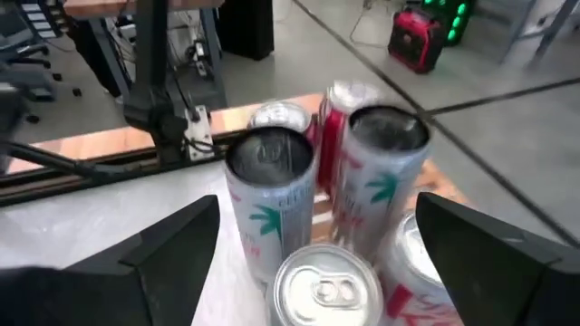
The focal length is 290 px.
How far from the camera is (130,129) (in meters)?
0.72

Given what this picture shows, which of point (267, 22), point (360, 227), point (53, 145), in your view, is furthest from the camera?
point (267, 22)

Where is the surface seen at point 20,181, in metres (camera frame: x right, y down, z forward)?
(-0.539, 0.038, 0.583)

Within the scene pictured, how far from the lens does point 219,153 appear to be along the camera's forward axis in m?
0.64

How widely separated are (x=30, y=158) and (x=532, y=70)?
11.471 feet

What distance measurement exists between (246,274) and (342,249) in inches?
13.12

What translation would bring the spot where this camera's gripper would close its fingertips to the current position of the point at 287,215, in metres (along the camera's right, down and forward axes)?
(-0.012, 0.013, 0.067)

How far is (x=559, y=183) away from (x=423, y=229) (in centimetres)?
215.7

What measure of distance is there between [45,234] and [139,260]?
612mm

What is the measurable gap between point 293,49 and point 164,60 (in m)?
2.65

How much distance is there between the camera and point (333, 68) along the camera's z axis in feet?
8.73

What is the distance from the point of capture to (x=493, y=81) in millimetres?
2500

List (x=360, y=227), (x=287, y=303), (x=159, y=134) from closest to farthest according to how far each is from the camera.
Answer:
(x=287, y=303), (x=360, y=227), (x=159, y=134)

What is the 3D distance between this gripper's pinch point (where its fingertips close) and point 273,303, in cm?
6.8

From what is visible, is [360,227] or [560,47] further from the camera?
[560,47]

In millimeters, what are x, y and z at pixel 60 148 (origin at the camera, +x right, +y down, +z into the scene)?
(-525, -32, 666)

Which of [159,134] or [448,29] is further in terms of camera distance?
[448,29]

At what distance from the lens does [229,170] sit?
16.7 cm

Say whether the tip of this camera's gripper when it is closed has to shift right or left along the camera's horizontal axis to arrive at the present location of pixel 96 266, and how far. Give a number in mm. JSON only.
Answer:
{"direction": "left", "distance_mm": 50}

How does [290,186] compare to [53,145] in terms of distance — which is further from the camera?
[53,145]

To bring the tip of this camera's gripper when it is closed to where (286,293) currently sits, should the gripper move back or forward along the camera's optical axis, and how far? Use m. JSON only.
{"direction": "forward", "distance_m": 0.038}

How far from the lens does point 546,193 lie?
1.60 meters

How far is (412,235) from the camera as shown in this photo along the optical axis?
0.17 meters

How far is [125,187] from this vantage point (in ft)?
1.93

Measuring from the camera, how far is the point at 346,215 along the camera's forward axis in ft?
0.76

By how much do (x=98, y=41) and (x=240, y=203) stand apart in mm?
1922

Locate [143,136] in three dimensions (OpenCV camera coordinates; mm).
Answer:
(-346, -63, 692)
